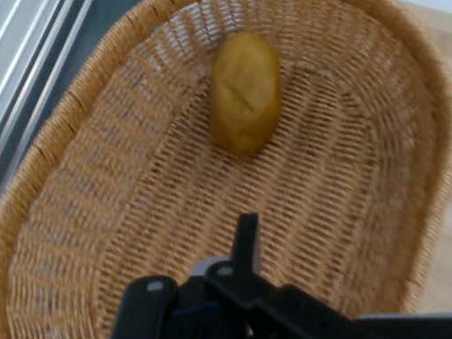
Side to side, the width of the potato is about two inches.
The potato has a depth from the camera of fifteen inches.
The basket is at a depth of sixteen inches.
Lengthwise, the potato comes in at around four inches.
